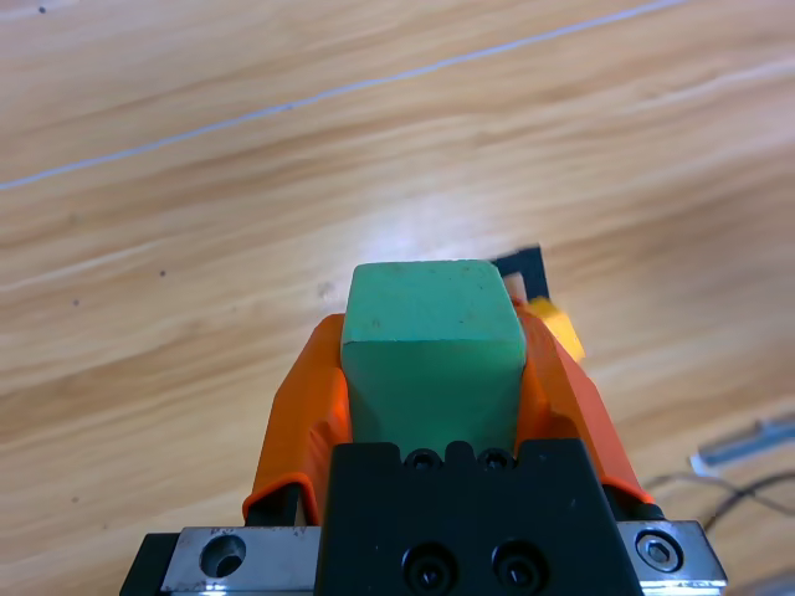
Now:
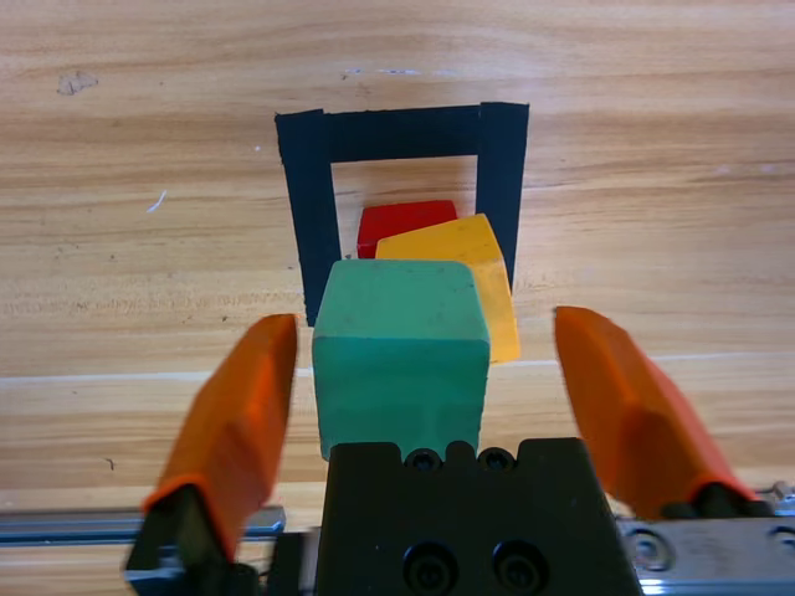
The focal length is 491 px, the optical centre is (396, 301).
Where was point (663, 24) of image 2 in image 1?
[588, 197]
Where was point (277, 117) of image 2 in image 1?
hidden
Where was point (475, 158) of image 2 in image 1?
[521, 275]
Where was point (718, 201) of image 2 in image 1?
[645, 264]
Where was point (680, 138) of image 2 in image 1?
[614, 240]
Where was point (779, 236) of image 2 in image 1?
[682, 273]
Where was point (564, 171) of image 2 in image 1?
[566, 270]
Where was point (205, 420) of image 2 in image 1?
on the gripper
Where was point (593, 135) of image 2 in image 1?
[574, 250]
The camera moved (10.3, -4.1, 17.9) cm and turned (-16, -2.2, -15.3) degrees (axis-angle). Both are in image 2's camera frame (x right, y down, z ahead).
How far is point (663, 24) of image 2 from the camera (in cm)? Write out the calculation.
Match in image 1: (588, 197)
Lens distortion: small
Without the rotation = (588, 197) rotated by (16, 2.2, 15.3) degrees = (671, 105)
Disparity in y = 105 - 24 = 81 px
Pixels from centre = 105 - 301 = -196 px
Depth = (focal length * move down - pixels from centre * move ahead) / disparity = (491 * (-4.1) - (-196) * 17.9) / 81 = (-2013.1 - (-3508.4)) / 81 = 1495.3 / 81 = 18.5 cm
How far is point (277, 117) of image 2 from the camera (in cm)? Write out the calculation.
Match in image 1: hidden, so can't triangulate
Estimated depth ~ 19.8 cm
